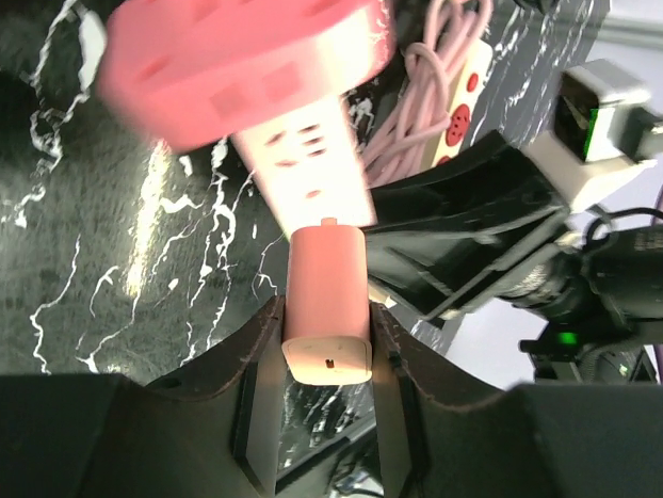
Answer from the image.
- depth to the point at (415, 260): 23.0 centimeters
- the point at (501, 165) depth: 23.9 centimeters
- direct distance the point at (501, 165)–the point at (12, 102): 23.0 centimeters
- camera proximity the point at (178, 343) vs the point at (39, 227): the point at (39, 227)
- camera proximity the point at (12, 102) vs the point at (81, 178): the point at (12, 102)
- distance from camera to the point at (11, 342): 17.9 centimeters
